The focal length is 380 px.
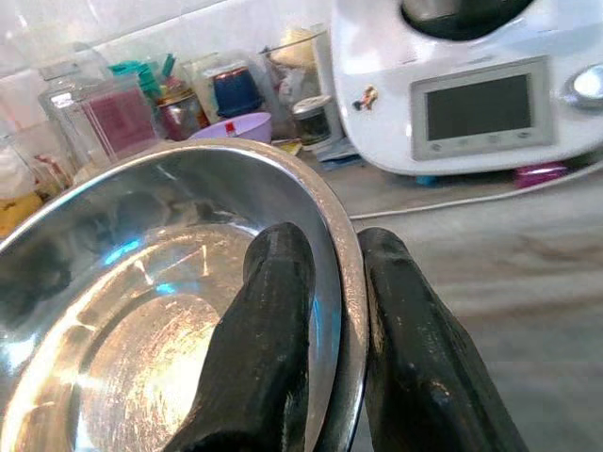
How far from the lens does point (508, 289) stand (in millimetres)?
229

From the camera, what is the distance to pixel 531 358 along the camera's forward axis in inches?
7.35

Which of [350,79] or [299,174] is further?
[350,79]

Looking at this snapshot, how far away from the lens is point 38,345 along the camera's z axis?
0.16 m

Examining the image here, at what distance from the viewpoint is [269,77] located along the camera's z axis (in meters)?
0.62

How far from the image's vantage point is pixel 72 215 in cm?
16.2

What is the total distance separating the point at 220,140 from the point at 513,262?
0.21 metres

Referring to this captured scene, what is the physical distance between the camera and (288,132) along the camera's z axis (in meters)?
0.61

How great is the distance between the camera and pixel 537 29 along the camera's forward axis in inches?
12.69

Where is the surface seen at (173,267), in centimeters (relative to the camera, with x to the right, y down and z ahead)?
(-5.4, 2.0, 16.4)

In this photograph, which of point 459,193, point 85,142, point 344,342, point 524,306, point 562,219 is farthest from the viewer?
point 85,142

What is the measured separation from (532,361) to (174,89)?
653 millimetres

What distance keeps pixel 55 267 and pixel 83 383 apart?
52mm

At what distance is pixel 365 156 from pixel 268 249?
31.7 centimetres

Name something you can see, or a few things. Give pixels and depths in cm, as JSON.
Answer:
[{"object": "round shiny steel bowl", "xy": [142, 312], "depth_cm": 15.8}]

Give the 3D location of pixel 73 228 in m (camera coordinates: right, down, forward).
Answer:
(-0.097, 0.004, 0.164)

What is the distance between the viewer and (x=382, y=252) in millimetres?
83
